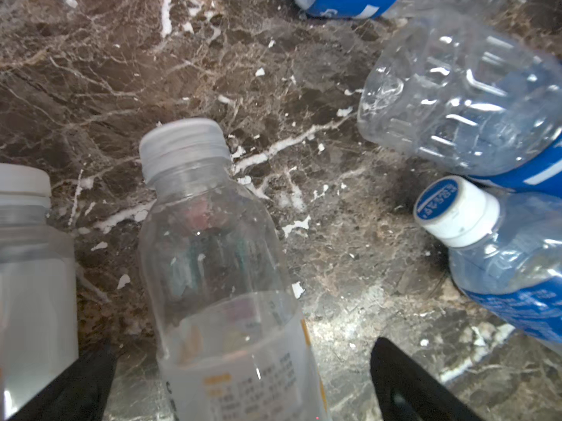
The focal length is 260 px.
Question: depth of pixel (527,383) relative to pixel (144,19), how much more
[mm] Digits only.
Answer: 57

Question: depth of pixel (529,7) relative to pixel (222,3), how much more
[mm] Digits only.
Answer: 64

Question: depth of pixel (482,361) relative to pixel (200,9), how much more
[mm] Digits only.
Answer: 40

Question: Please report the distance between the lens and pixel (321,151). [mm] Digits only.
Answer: 174

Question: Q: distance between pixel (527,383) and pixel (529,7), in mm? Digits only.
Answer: 252

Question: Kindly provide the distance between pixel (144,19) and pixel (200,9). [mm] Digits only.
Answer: 35

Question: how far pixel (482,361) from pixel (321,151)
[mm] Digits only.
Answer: 166

